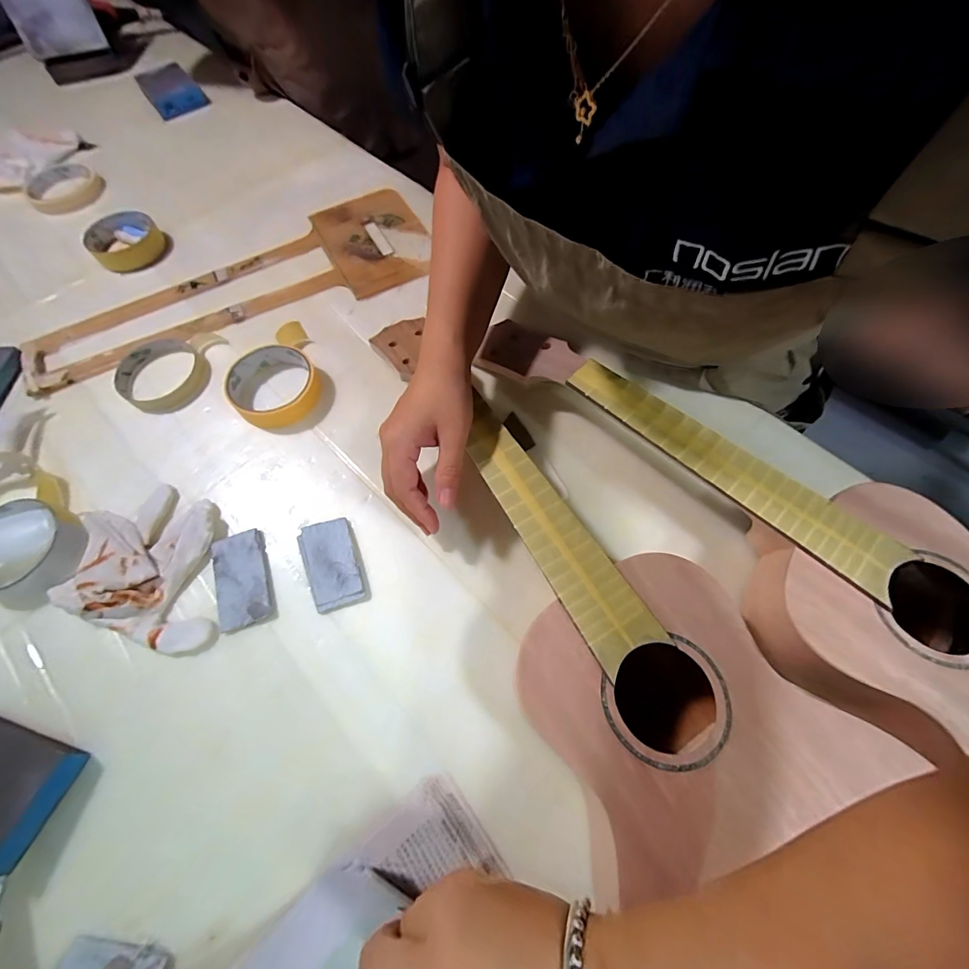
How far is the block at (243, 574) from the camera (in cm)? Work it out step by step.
Edge pixels: (233, 534), (249, 627)
Physical size ≈ 7.9 cm
Size in the image = √((249 − 233)² + (627 − 534)²) = 94 px
Focal length ≈ 430 px
Depth = focal length × physical size ÷ size in the image = 430 × 7.9 ÷ 94 = 36.1 cm
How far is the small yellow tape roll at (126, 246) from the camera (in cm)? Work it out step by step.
Edge pixels: (83, 242), (169, 242)
Physical size ≈ 10.7 cm
Size in the image = 169 − 83 = 86 px
Depth = focal length × physical size ÷ size in the image = 430 × 10.7 ÷ 86 = 53.5 cm
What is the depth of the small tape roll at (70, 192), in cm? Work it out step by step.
Edge pixels: (25, 187), (104, 187)
Physical size ≈ 10.7 cm
Size in the image = 104 − 25 = 79 px
Depth = focal length × physical size ÷ size in the image = 430 × 10.7 ÷ 79 = 58.2 cm
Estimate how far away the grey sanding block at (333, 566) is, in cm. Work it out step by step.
Edge pixels: (320, 522), (343, 608)
Physical size ≈ 7.5 cm
Size in the image = √((343 − 320)² + (608 − 522)²) = 89 px
Depth = focal length × physical size ÷ size in the image = 430 × 7.5 ÷ 89 = 36.2 cm
